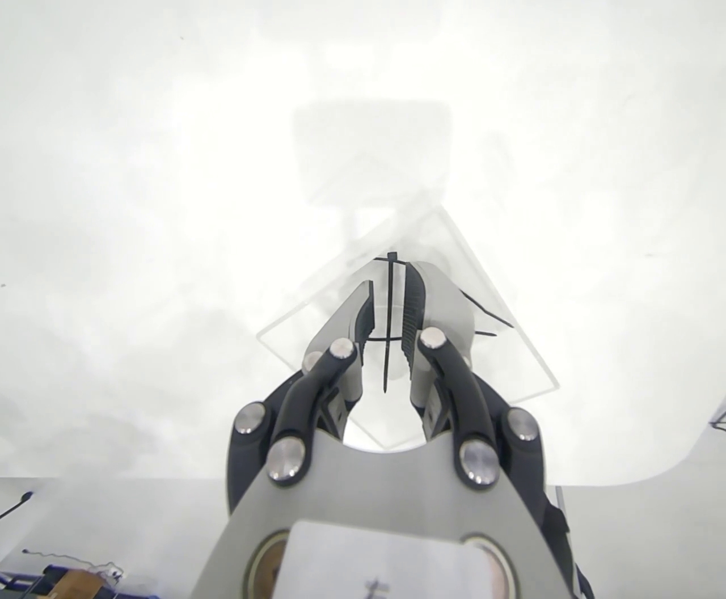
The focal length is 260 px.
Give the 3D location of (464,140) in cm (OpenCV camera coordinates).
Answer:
(3.3, -5.8, 10.6)

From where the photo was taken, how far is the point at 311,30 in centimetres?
9.5

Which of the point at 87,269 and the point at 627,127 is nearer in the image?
the point at 627,127

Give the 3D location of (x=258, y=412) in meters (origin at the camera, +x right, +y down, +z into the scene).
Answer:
(-0.036, 0.038, 0.072)

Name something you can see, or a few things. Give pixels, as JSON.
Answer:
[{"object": "zip tie", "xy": [388, 307]}, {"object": "clear plate", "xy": [499, 363]}]

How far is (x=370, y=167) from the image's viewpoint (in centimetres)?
11.4

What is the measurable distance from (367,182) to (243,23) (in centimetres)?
7.2

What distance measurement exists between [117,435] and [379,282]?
0.306 metres

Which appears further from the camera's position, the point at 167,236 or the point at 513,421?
the point at 167,236

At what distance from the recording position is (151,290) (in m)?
0.158

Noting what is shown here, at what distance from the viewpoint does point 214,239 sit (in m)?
0.137

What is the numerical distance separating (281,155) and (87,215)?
0.120m

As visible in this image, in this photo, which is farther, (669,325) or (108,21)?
(669,325)

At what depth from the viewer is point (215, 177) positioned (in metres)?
0.122

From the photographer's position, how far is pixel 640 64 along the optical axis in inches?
3.53

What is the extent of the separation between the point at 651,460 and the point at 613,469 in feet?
0.084

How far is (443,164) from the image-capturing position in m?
0.110

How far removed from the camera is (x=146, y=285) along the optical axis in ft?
0.512
